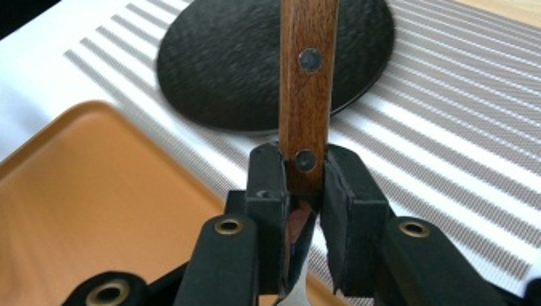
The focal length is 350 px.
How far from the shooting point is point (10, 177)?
29.6cm

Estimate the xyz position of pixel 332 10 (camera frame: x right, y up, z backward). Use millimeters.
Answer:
(14, 32, -77)

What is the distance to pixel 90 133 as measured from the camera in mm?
305

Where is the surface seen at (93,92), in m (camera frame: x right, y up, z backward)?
(-0.175, 0.060, -0.339)

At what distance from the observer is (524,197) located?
0.215 m

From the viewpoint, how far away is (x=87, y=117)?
31.5 cm

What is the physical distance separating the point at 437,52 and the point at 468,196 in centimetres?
13.2

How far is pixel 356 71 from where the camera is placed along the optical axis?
0.268m

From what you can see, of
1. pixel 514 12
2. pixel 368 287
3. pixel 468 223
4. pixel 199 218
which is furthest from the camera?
pixel 514 12

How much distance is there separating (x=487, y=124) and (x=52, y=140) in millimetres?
356

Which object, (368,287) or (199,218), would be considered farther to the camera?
(199,218)

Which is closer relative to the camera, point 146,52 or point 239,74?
point 239,74

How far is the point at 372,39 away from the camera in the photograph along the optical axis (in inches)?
11.16

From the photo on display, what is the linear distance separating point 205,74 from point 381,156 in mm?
165

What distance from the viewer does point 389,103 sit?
0.270m

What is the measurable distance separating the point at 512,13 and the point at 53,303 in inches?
16.75

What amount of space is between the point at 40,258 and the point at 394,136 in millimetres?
271

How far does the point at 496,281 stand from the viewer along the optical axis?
19.4 centimetres

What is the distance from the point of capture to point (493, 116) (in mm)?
249

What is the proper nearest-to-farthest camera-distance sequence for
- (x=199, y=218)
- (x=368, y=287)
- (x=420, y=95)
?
(x=368, y=287)
(x=199, y=218)
(x=420, y=95)

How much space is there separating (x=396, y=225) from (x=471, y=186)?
0.612 feet

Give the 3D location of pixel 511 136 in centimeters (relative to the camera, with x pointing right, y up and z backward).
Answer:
(16.5, 1.1, -23.8)

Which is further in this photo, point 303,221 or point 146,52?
point 146,52
